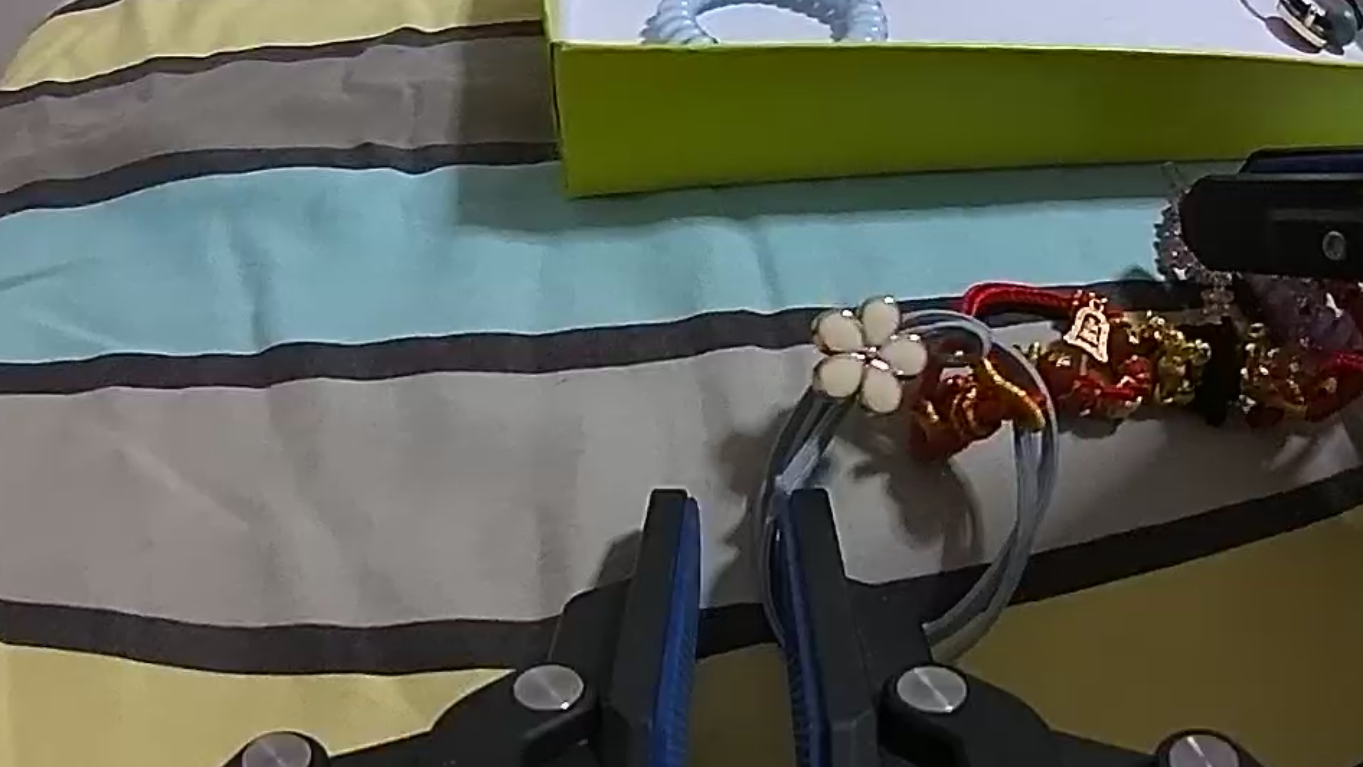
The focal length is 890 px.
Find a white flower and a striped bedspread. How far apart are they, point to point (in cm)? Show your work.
White flower: at (870, 361), depth ≈ 13.5 cm
Striped bedspread: at (247, 394), depth ≈ 13.8 cm
Gap in the image plane ≈ 10.7 cm
Depth gap = 13.8 - 13.5 = 0.3 cm
Straight-line distance = √(gap in the image plane² + depth gap²) = √(10.7² + 0.3²) = 10.7 cm
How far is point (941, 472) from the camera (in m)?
0.14
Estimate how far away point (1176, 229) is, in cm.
16.8
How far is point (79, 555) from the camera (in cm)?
11.3
